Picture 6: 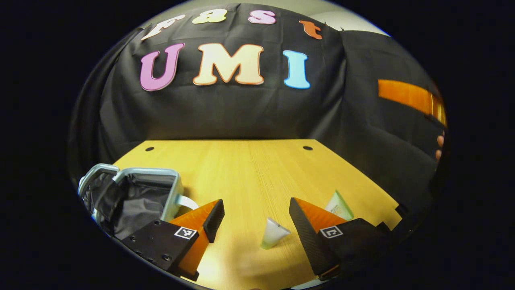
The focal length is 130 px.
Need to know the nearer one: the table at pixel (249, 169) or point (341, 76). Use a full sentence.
Checking the table at pixel (249, 169) against point (341, 76), the one with less depth is the table at pixel (249, 169).
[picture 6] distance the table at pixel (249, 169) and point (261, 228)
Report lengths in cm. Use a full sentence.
Between the table at pixel (249, 169) and point (261, 228), the distance is 24.4 cm.
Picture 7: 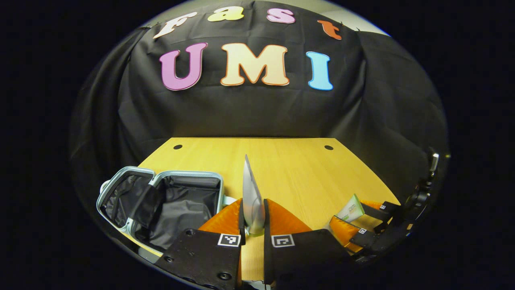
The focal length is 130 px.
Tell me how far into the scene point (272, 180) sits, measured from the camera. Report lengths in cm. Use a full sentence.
Along the camera's viewing axis, point (272, 180) is 43.2 cm out.
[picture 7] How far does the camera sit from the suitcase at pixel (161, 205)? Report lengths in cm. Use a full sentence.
The camera depth at the suitcase at pixel (161, 205) is 27.0 cm.
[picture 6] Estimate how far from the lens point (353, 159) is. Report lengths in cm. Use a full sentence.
Seen from the camera, point (353, 159) lies at a depth of 63.6 cm.
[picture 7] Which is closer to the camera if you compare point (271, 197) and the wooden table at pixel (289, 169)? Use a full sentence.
Of point (271, 197) and the wooden table at pixel (289, 169), the shallower in depth is point (271, 197).
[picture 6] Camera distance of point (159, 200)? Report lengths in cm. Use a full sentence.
The camera sees point (159, 200) at a depth of 23.3 cm.
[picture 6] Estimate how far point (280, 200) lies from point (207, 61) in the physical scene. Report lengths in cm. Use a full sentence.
Between point (207, 61) and point (280, 200), the distance is 70.6 cm.
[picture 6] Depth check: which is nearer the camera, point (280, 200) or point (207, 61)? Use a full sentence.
For point (280, 200) versus point (207, 61), closer to the camera is point (280, 200).
